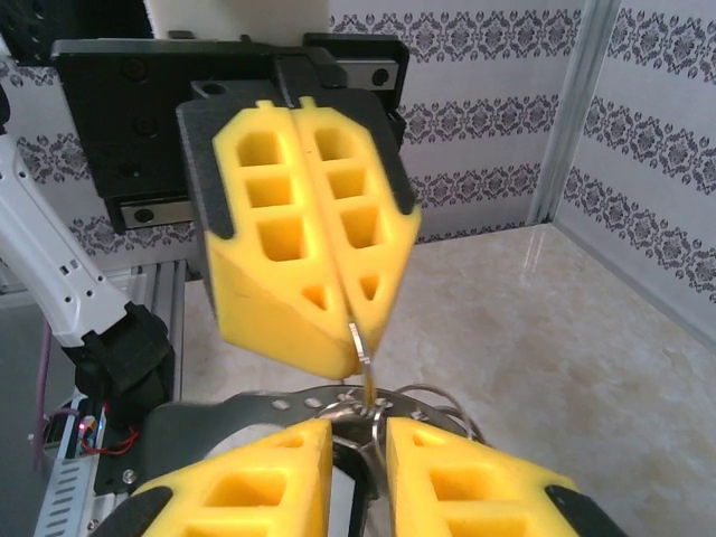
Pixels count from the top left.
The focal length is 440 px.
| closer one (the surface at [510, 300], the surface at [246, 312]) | surface at [246, 312] |
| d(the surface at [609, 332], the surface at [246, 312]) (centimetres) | 67.0 |
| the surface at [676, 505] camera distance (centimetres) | 43.9 |
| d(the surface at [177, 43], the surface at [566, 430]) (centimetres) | 54.5 |
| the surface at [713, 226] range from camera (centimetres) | 62.2 |
